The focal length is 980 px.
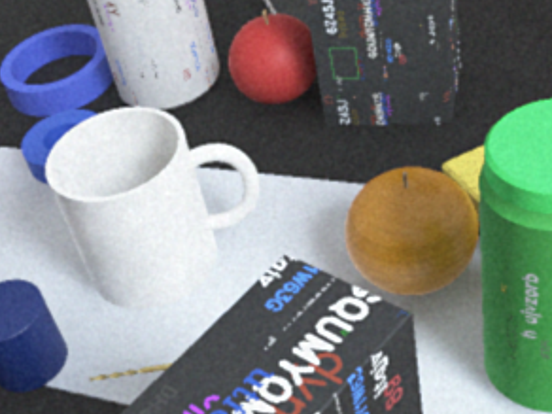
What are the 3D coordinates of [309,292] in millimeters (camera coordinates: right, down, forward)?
(13, 33, 383)

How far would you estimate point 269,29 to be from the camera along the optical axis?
2.334ft

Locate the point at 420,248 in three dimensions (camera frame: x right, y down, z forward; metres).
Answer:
(0.077, 0.023, 0.540)

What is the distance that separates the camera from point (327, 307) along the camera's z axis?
0.38 m

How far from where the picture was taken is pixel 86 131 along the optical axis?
610 mm

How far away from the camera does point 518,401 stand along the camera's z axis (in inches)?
20.09

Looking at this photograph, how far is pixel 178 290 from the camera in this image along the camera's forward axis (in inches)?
23.95

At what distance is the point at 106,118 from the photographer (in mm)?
612

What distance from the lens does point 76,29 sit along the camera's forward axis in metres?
0.84

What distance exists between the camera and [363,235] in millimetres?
552

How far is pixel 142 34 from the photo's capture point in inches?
28.12
